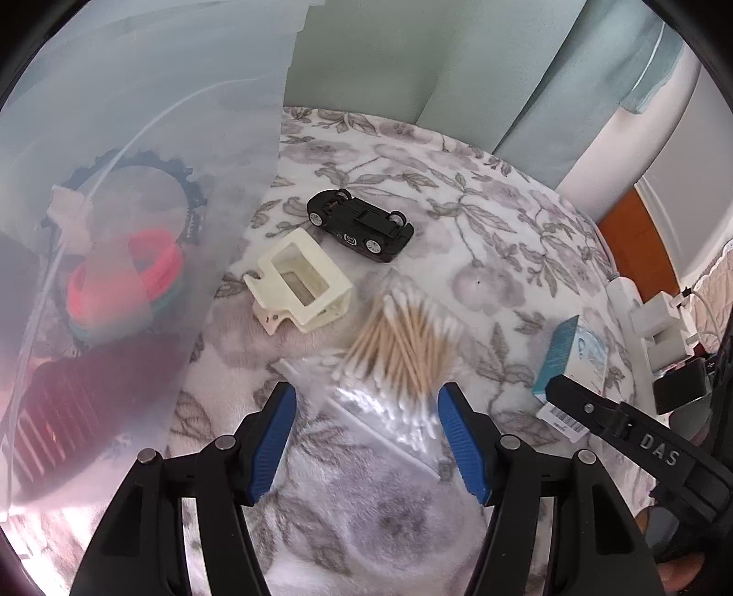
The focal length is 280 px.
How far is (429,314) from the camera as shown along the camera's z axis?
0.560ft

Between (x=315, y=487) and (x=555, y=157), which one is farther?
(x=555, y=157)

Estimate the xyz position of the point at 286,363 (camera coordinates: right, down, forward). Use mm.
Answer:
(-42, 26, 144)

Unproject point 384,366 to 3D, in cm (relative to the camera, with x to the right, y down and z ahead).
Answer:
(1.0, 2.8, 15.2)

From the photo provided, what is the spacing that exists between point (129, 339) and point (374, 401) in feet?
0.391

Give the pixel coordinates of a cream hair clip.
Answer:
[300,282]

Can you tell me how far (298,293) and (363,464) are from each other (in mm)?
95

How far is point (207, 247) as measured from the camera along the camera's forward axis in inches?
5.12

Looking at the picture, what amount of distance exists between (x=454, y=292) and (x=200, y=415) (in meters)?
0.176

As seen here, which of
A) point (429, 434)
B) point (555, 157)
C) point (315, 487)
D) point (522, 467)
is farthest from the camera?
point (555, 157)

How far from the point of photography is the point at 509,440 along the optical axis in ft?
0.242

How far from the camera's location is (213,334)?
144 millimetres

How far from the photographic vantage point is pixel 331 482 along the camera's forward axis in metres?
0.119

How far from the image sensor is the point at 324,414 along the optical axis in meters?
0.136

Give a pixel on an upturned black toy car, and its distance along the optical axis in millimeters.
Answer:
(360, 225), 173 millimeters

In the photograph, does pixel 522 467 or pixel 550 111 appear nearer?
pixel 522 467

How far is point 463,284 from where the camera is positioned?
19.4cm

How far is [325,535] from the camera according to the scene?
0.104 metres

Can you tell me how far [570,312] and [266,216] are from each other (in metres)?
0.272

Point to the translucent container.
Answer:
[137,137]
